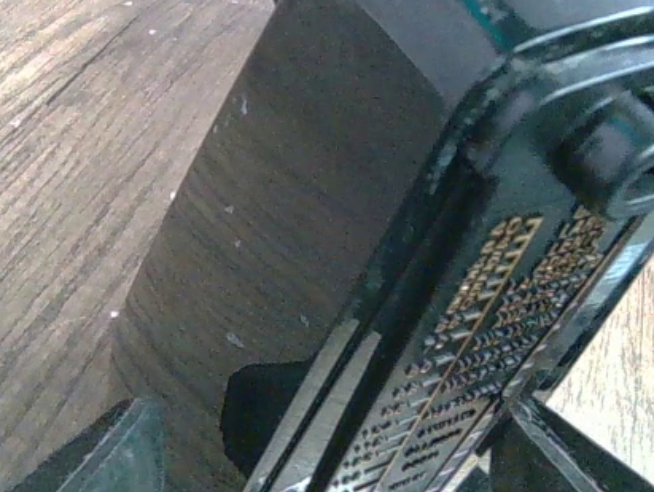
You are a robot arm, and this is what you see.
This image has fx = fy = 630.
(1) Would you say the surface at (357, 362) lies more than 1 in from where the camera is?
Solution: Yes
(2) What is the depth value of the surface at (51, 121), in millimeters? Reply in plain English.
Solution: Seen from the camera, the surface at (51, 121) lies at a depth of 271 mm.
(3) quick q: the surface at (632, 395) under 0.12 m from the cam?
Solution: No
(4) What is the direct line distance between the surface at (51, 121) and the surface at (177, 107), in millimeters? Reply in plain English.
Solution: The surface at (51, 121) and the surface at (177, 107) are 56 mm apart.
